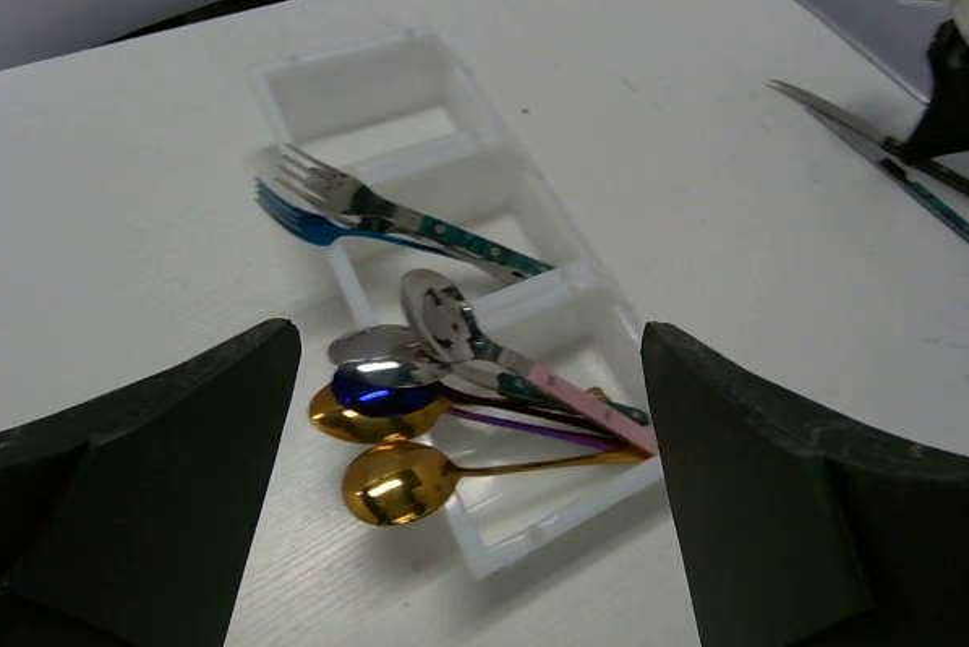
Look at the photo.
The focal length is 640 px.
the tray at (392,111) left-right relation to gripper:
Left
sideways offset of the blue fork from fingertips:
3.9 inches to the left
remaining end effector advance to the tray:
13.9 inches
